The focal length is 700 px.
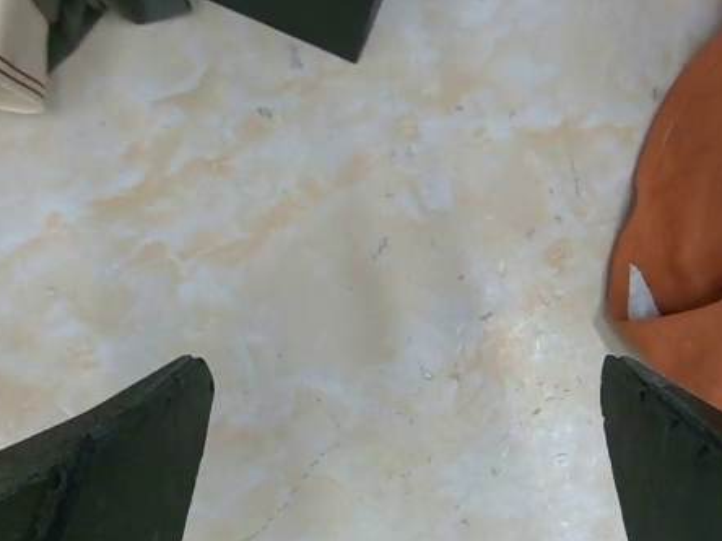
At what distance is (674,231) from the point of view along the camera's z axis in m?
0.288

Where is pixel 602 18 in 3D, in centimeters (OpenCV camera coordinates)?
(10.4, -10.8, 29.7)

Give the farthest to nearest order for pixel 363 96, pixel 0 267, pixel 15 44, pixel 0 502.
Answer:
pixel 363 96 > pixel 0 267 > pixel 15 44 > pixel 0 502

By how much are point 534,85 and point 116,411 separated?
23.2 centimetres

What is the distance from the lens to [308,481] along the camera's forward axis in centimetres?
26.1

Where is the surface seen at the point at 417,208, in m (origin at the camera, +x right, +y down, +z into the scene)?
(0.023, -0.024, 0.278)

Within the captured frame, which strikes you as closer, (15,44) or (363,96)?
(15,44)

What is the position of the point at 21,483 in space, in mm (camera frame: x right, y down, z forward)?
(-39, 25, 82)

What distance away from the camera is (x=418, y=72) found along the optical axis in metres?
0.285

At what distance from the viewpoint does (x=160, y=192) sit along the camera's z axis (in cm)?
26.8

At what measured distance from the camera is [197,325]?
10.38 inches

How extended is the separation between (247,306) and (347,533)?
0.093 metres

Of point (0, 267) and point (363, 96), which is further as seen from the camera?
point (363, 96)

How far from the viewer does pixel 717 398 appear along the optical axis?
0.911ft

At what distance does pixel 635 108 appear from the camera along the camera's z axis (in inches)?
11.58

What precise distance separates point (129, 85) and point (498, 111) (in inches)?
5.70

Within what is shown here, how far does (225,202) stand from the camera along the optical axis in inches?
10.64

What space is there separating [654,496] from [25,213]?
0.234m

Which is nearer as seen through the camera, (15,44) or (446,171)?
(15,44)

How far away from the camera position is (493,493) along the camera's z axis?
26.8 centimetres

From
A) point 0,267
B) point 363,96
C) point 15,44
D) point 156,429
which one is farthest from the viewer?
point 363,96

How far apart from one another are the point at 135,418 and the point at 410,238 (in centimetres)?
17.9
